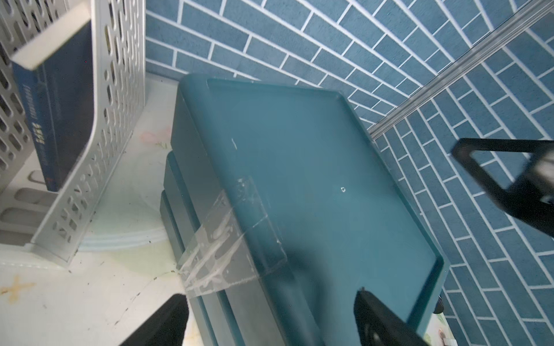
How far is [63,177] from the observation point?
0.738 feet

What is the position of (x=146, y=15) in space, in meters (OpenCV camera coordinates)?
(-0.198, -0.250, 0.310)

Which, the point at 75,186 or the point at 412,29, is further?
the point at 412,29

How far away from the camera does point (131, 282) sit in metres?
0.240

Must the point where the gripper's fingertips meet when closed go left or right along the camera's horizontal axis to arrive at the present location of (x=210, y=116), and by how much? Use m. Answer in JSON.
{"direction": "left", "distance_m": 0.036}

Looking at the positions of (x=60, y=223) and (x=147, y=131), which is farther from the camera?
(x=147, y=131)

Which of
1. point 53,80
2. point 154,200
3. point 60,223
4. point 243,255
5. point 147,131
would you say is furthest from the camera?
point 147,131

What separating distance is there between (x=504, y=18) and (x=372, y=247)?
0.705 metres

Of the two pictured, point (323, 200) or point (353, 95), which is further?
point (353, 95)

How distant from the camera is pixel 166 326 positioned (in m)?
0.073

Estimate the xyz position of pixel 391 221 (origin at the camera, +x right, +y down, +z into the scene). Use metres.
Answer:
(0.108, 0.032, 0.175)

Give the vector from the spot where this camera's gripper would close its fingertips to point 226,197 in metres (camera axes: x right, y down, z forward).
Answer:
(-0.024, -0.043, 0.008)

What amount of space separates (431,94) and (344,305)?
0.744 metres

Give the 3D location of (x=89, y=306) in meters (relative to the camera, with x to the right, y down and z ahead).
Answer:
(-0.201, 0.127, 0.214)

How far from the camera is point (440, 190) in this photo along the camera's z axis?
594mm

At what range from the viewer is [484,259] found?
51.5 cm

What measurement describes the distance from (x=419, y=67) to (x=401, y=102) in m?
0.137

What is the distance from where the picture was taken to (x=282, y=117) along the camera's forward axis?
0.155 meters

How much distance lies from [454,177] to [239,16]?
680 mm

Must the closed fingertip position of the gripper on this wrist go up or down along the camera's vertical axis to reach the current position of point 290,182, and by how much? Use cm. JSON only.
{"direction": "up", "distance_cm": 5.1}

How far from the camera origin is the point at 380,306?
0.261ft

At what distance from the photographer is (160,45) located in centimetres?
35.1

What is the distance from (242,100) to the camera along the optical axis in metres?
0.139

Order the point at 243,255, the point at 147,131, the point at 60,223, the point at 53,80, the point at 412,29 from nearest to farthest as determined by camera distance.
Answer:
the point at 243,255 < the point at 53,80 < the point at 60,223 < the point at 147,131 < the point at 412,29

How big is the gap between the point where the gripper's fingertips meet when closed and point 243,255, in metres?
0.022

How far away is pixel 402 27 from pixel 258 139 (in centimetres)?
51.1

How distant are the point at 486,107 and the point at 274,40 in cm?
57.5
